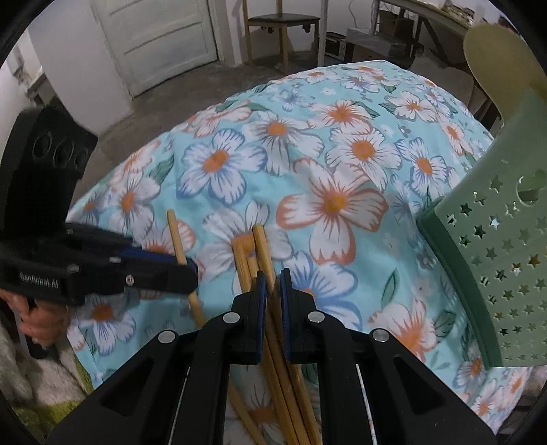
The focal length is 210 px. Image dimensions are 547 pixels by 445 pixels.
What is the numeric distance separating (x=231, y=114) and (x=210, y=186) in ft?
0.24

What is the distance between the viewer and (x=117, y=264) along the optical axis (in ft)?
0.27

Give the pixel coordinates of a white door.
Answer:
(160,34)

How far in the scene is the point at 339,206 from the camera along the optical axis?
13.2 cm

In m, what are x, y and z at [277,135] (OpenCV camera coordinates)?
(0.006, -0.070, 0.153)

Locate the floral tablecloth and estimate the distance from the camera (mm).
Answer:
[342,154], 143 mm

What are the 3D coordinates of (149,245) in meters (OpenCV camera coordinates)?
(-0.086, 0.014, 0.132)

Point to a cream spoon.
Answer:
(495,45)

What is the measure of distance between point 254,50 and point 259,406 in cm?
185.8

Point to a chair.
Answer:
(280, 20)

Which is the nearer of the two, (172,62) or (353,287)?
(353,287)

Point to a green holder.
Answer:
[495,257]

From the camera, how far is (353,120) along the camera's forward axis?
0.529 feet

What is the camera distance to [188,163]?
0.15m

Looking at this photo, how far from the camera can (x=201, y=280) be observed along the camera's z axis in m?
0.12

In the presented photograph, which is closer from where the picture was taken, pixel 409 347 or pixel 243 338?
pixel 243 338

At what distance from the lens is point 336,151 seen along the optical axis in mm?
144

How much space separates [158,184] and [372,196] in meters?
0.16

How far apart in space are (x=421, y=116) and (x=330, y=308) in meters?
0.23

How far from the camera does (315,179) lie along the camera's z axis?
13.9cm

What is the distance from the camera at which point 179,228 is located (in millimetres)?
135
